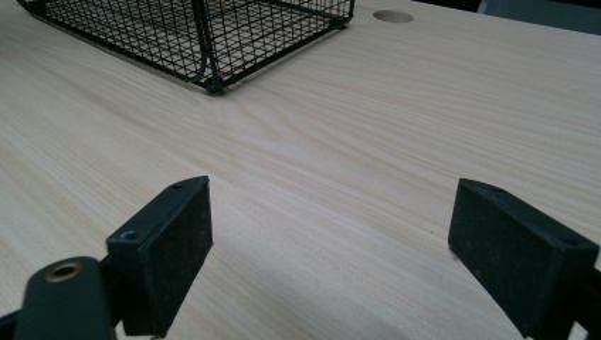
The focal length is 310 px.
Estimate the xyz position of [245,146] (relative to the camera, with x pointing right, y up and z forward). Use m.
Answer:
(-0.033, 0.014, 0.190)

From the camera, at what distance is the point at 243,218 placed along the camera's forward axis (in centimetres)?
15.1

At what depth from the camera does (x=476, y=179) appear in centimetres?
17.3

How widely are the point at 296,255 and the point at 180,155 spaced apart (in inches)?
3.79

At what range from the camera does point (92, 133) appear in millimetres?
197

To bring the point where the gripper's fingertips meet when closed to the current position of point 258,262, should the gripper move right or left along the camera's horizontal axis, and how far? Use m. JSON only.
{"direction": "left", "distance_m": 0.027}

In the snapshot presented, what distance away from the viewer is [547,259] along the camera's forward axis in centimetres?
5.9

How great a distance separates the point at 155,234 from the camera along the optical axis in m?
0.061

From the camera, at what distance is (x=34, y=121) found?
0.676 ft

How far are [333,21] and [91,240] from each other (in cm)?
30.1

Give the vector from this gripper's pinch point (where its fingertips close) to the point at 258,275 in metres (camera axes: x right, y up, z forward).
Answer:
(-0.026, -0.038, 0.018)

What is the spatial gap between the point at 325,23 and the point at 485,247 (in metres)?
0.315

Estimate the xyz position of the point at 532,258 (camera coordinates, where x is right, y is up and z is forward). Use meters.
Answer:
(0.048, -0.018, 0.063)

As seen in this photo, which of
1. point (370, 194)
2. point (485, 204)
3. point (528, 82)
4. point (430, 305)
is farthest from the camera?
point (528, 82)

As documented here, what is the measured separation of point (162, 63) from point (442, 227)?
25.2 centimetres

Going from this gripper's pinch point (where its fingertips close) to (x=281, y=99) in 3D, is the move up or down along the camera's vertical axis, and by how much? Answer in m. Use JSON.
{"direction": "up", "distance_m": 0.058}

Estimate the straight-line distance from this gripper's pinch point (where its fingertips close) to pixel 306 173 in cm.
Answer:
6.2

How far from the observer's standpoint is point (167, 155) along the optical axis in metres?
0.184

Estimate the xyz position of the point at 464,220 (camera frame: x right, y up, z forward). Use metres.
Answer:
(0.047, -0.015, 0.088)

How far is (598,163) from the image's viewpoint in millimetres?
183

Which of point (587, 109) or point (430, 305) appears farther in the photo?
point (587, 109)

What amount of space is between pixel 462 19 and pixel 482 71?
0.134 metres

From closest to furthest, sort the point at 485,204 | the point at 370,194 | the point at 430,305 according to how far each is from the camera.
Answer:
the point at 485,204
the point at 430,305
the point at 370,194

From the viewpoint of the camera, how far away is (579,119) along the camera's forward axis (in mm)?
216

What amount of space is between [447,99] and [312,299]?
18.5 centimetres

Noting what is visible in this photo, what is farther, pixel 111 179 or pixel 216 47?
pixel 216 47

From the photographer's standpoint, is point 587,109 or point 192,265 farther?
point 587,109
